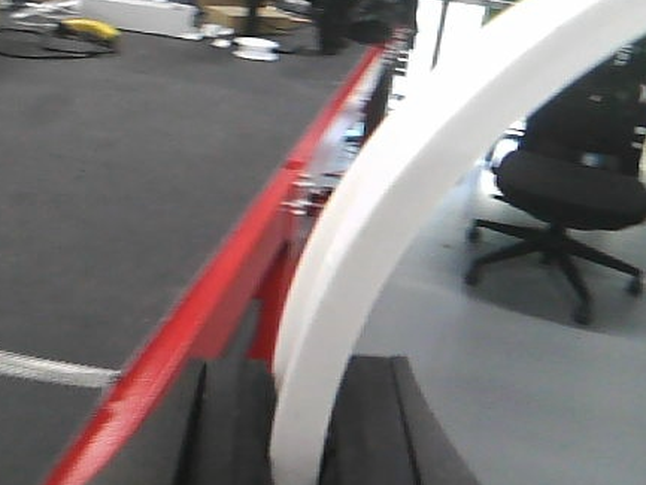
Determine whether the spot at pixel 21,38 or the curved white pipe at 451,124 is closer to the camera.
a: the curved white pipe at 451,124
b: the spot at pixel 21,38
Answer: a
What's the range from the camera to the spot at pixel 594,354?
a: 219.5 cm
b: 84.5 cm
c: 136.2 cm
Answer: a
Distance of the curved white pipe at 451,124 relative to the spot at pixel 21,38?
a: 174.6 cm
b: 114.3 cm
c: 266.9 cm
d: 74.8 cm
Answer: a
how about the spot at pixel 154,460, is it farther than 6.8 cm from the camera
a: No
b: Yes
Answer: b
